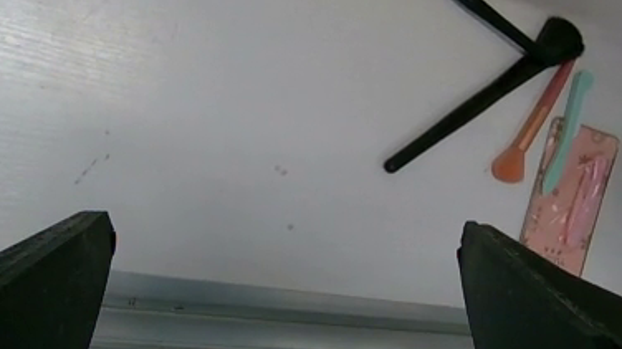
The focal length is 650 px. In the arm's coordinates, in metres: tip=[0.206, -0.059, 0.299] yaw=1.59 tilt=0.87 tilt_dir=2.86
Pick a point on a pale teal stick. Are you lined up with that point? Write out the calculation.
Pale teal stick: pixel (581, 81)
Where the gripper would land, going straight down: (155, 158)
Gap right in the image ~ 0.335 m
Gap up in the image ~ 0.057 m
Image right, in the arm's axes = (cos(yaw), sin(yaw)) = (cos(1.59), sin(1.59)) = (-0.019, 1.000)
Image up, in the arm's axes = (-sin(yaw), cos(yaw)) = (-1.000, -0.019)
Move = gap right * image right + gap up * image up = 0.335 * (-0.019, 1.000) + 0.057 * (-1.000, -0.019) = (-0.063, 0.334) m
Goal = tip + move = (0.206, -0.059) + (-0.063, 0.334) = (0.143, 0.275) m
Distance to move = sqrt((-0.063)**2 + 0.334**2) = 0.340 m
Lined up (within 0.02 m)? 0.340 >= 0.02, so no
